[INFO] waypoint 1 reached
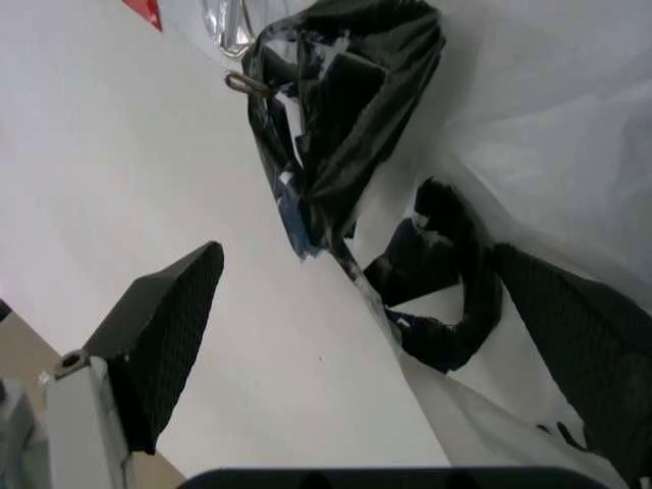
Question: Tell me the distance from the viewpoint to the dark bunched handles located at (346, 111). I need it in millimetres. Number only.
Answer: 90

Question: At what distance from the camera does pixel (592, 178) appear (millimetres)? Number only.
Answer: 95

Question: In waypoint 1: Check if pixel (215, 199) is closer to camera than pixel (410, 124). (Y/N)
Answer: N

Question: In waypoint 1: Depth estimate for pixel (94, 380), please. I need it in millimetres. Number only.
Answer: 67

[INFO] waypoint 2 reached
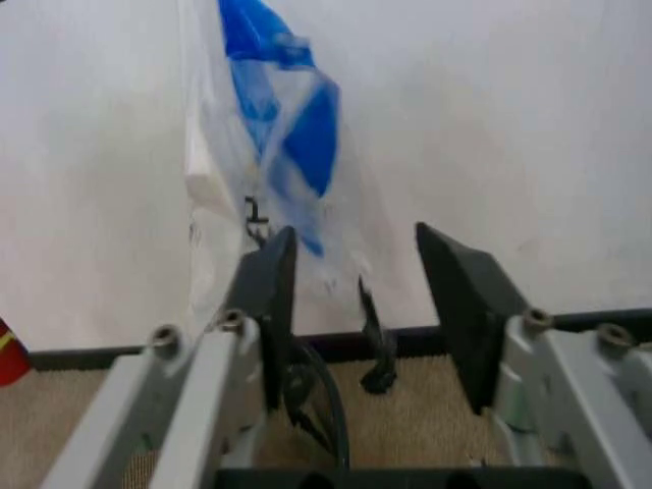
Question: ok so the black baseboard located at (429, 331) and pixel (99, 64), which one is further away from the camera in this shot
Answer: black baseboard located at (429, 331)

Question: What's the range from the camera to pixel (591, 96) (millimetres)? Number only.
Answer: 362

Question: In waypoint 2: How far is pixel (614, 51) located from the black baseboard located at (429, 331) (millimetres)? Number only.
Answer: 356

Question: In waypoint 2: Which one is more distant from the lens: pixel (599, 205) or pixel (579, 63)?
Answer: pixel (599, 205)

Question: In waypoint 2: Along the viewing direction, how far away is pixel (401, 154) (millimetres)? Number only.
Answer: 428

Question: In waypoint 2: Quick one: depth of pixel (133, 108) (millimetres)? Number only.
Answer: 469

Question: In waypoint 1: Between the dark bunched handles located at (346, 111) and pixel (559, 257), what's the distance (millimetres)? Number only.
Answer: 82

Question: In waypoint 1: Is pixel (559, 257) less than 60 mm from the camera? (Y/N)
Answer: N

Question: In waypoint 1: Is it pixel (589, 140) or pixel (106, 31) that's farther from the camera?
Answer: pixel (106, 31)

